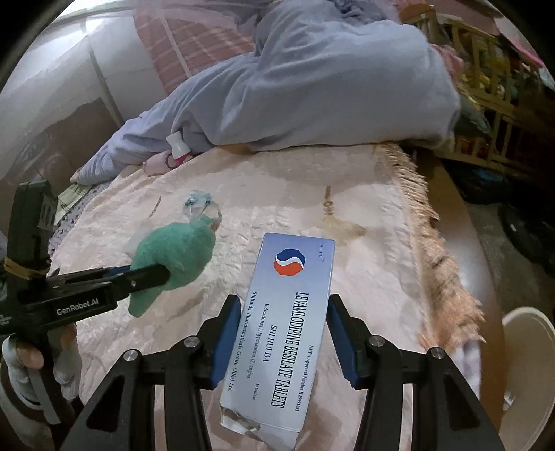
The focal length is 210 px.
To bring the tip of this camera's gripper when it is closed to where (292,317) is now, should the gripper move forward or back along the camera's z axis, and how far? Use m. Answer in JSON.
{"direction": "back", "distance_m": 0.025}

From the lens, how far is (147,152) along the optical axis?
542 mm

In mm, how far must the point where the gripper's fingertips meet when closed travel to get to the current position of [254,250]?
122

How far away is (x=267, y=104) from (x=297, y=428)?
0.33 metres

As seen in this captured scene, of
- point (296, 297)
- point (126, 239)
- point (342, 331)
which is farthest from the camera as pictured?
point (126, 239)

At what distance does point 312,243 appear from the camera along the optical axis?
13.0 cm

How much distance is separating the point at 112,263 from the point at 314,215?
0.40 m

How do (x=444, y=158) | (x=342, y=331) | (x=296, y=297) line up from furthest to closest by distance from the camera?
(x=444, y=158) → (x=296, y=297) → (x=342, y=331)

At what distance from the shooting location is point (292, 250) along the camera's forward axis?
12.8 centimetres

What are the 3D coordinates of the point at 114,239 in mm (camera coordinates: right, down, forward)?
(-378, -14, 387)

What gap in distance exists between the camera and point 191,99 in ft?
1.08

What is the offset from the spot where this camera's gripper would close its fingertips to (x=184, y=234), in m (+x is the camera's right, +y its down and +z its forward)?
(-0.079, -0.046, 0.035)

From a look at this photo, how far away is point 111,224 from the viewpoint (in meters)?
0.44

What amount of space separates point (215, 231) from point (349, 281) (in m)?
0.20

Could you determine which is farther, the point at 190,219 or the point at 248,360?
the point at 190,219

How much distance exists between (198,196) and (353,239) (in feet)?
0.82

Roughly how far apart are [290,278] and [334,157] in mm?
223

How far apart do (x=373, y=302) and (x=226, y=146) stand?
41.0 centimetres

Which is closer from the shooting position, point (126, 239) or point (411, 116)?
point (411, 116)

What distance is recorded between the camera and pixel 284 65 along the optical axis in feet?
0.67

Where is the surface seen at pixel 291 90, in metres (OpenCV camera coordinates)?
(0.015, -0.191, 0.213)

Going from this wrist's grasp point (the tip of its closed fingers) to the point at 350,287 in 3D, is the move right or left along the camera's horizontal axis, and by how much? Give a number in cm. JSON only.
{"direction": "right", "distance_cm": 5.9}

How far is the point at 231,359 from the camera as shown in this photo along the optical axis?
97 millimetres

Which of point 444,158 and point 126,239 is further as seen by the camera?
point 126,239

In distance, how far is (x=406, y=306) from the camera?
14.8 cm

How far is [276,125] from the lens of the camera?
0.27m

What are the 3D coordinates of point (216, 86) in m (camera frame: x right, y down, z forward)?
(-0.115, -0.290, 0.300)
